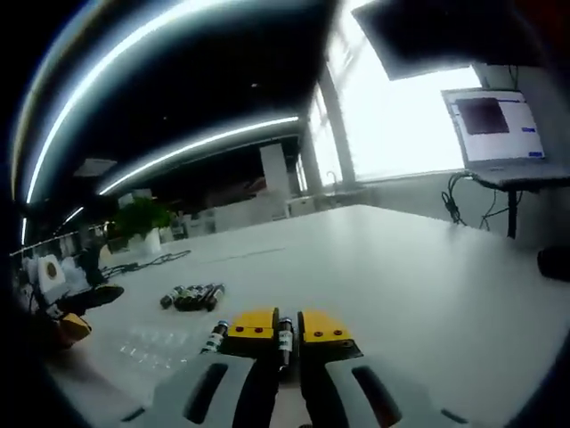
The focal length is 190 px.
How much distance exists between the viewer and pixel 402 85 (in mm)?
781

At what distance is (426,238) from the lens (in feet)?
1.064

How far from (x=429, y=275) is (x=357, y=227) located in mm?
358

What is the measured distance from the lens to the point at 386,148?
1.220 m

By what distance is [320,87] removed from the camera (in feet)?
7.998

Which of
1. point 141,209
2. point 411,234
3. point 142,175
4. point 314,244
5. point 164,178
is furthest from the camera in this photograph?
point 164,178

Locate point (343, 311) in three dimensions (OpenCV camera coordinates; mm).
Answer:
(53, 103, 189)

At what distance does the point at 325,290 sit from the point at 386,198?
1.339 metres

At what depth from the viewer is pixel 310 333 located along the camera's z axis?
7.8cm

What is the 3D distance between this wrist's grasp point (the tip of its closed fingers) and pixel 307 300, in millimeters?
113

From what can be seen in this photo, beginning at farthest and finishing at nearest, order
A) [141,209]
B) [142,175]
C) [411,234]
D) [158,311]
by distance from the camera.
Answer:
[142,175] > [141,209] > [411,234] > [158,311]

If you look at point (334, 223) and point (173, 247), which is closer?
point (334, 223)

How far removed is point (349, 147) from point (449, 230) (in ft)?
6.126

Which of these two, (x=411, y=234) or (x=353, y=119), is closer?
(x=411, y=234)

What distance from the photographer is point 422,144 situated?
815 millimetres

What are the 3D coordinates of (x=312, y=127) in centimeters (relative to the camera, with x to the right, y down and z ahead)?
(35.9, -199.7, 375.9)

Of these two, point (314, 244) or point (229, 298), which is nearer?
point (229, 298)

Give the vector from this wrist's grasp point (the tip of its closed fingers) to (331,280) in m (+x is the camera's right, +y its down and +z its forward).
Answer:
(0.043, 0.037, 0.144)

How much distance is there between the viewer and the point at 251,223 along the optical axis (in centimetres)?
133.0

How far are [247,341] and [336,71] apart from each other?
244.3cm

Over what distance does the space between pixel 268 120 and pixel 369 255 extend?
12.672ft

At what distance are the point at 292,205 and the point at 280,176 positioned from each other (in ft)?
6.186

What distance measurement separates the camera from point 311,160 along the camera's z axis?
4196 millimetres

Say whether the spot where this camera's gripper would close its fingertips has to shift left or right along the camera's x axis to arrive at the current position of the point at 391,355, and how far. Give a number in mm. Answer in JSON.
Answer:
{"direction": "right", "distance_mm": 66}

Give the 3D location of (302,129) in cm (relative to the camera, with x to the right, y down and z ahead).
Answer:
(16.5, -221.0, 427.0)

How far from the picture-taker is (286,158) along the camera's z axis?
4.874 meters

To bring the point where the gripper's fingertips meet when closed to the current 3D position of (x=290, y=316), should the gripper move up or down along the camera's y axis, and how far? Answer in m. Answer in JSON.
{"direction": "down", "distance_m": 0.059}
